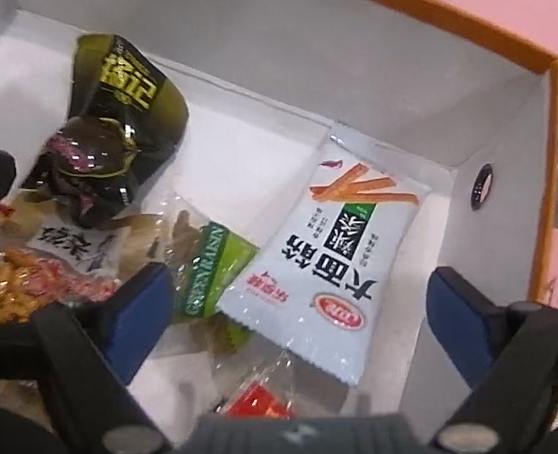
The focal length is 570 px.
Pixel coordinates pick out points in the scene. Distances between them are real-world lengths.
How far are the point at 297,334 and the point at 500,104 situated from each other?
0.135 m

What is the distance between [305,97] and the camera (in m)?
0.294

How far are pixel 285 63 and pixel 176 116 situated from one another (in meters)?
0.062

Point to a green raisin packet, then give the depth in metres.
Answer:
(208, 276), 0.234 metres

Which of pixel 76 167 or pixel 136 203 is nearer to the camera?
pixel 76 167

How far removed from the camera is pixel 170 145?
0.283m

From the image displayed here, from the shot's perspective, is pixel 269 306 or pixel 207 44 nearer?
pixel 269 306

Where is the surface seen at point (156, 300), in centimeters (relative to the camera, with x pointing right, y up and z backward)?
(-2.8, -1.7, -12.7)

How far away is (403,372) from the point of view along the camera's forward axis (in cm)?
27.2

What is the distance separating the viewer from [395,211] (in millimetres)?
277

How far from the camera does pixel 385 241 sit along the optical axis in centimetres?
26.3

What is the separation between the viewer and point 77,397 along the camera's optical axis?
6.9 cm

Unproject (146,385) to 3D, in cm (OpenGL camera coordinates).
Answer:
(-6.2, -7.5, -25.7)

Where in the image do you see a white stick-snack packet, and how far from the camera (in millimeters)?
(330,264), 245 millimeters

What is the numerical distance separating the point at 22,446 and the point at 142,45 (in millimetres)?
277

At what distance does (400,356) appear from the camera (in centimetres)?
27.4

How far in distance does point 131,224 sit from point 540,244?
176 mm

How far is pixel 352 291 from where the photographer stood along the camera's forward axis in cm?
24.0
